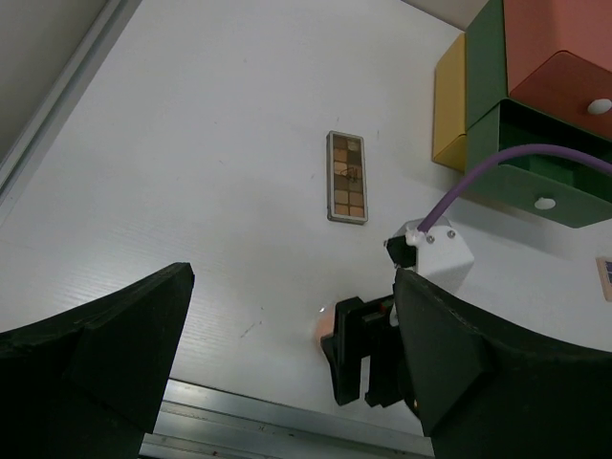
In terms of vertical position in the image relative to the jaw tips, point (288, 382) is further down.
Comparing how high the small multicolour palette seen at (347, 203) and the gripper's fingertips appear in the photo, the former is higher.
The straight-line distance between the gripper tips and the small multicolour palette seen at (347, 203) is 13.6 inches.
